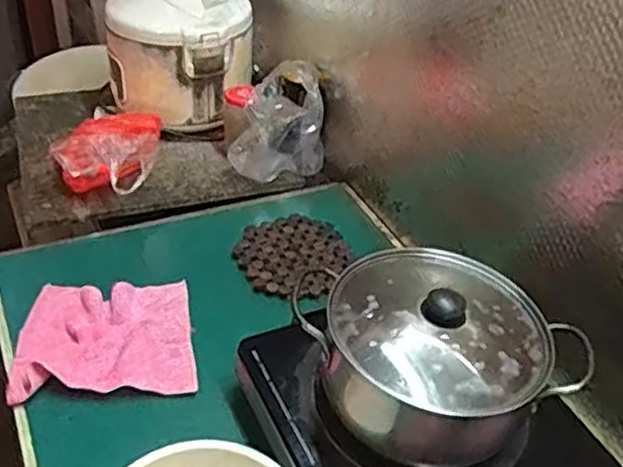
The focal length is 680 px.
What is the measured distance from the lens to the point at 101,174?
1107 mm

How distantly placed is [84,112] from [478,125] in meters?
0.828

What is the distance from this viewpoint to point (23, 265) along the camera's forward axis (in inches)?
39.01

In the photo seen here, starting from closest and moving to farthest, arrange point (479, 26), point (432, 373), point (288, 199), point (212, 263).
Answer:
point (432, 373) → point (479, 26) → point (212, 263) → point (288, 199)

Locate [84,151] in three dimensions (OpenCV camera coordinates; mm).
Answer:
(-372, -134, 1103)

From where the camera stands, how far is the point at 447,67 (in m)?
0.918

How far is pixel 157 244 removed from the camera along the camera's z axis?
3.402 ft

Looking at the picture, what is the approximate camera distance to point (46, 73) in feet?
5.423

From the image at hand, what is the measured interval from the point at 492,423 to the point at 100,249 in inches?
24.96

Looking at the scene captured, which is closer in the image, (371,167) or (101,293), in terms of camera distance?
(101,293)

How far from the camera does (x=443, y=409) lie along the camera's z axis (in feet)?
1.988

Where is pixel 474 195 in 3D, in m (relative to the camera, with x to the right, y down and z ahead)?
(0.229, -0.053, 0.952)

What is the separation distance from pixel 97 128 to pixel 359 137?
0.448 meters

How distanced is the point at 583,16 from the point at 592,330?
1.172ft

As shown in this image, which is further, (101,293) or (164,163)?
(164,163)

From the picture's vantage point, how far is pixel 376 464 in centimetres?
68.6

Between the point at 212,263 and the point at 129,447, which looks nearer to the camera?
the point at 129,447

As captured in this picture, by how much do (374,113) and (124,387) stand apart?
606mm

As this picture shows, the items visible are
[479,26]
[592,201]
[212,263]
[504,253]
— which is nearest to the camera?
[592,201]

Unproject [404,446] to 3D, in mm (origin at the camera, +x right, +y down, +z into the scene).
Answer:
(92, 211, 678)

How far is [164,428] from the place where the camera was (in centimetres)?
82.0

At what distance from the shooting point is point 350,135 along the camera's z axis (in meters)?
1.221

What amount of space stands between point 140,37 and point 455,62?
0.572 meters
